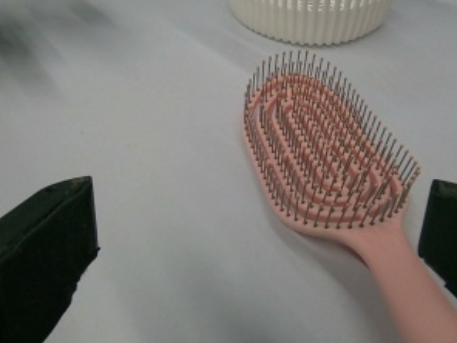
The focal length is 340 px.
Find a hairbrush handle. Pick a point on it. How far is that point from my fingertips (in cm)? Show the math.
Where the fingertips would meet: pixel (249, 181), depth: about 11.2 cm
Hairbrush handle: pixel (431, 326), depth: about 11.6 cm
Ahead = object depth - fingertip depth = 11.6 - 11.2 = 0.4 cm
Right of the fingertips: about 6.4 cm
Down from the fingertips: about 5.1 cm
Straight-line distance = sqrt(ahead^2 + right^2 + down^2) = sqrt(0.4^2 + 6.4^2 + 5.1^2) = 8.2 cm
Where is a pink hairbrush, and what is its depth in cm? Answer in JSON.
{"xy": [335, 170], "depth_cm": 17.5}
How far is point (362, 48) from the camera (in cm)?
27.1
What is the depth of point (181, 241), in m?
0.17
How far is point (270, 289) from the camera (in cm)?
15.3
